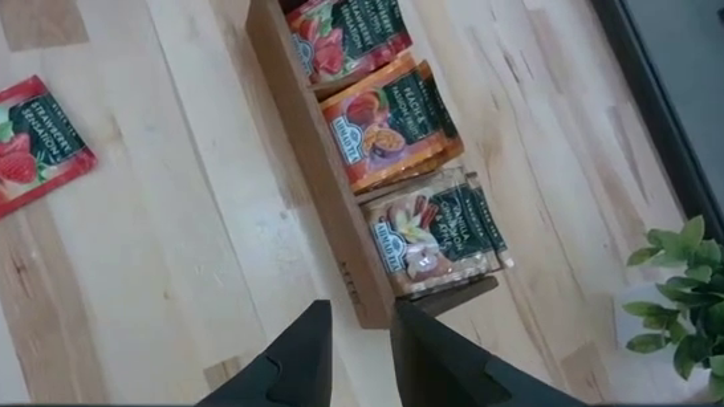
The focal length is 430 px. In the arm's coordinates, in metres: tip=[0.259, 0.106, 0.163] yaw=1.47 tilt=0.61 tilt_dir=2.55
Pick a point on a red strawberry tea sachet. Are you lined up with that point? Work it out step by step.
Red strawberry tea sachet: pixel (5, 150)
Going straight down, the gripper lands at: (251, 314)
Error right in the image ≈ -0.147 m
Error up in the image ≈ 0.094 m
Image right, in the arm's axes = (cos(yaw), sin(yaw)) = (cos(1.47), sin(1.47)) = (0.101, 0.995)
Image up, in the arm's axes = (-sin(yaw), cos(yaw)) = (-0.995, 0.101)
Move = error right × image right + error up × image up = -0.147 × (0.101, 0.995) + 0.094 × (-0.995, 0.101) = (-0.108, -0.137) m
Goal = tip + move = (0.259, 0.106) + (-0.108, -0.137) = (0.151, -0.031) m
Length of the move = √((-0.108)² + (-0.137)²) = 0.174 m
Lined up (within 0.02 m)? 0.174 ≥ 0.02, so no
